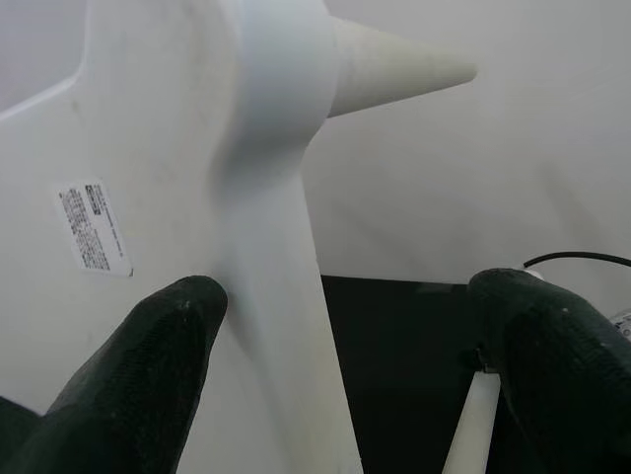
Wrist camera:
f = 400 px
Measured from the camera, the surface at column 101, row 69 is 10 centimeters away.
The surface at column 133, row 199 and the surface at column 206, row 120 differ in depth, and the closer of them is the surface at column 206, row 120.
In camera coordinates, the surface at column 504, row 306 has a depth of 8 centimeters.
The surface at column 544, row 321 and the surface at column 74, row 137 are 13 centimeters apart.
The camera is separated from the surface at column 544, row 321 by 7 centimeters.
Measured from the camera, the surface at column 74, row 137 is 12 centimeters away.
Relative to the camera, the surface at column 205, row 89 sits at a depth of 8 centimeters.
The Euclidean distance from the surface at column 504, row 306 to the surface at column 133, row 199 measures 10 centimeters.
